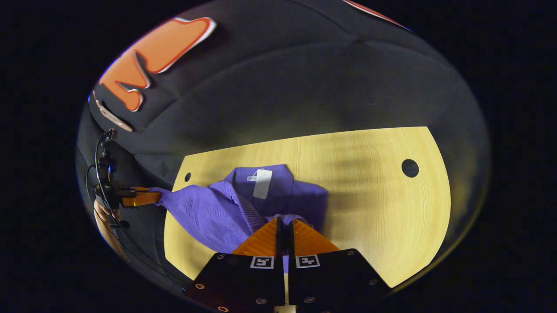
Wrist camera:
Looking at pixel x=277, y=67 and pixel x=169, y=106, what sits nearer the lens is pixel x=277, y=67.
The depth of pixel x=229, y=168 is 45 cm.
The front-to-back separation from pixel x=237, y=101 back to pixel x=356, y=149 is 8 cm.
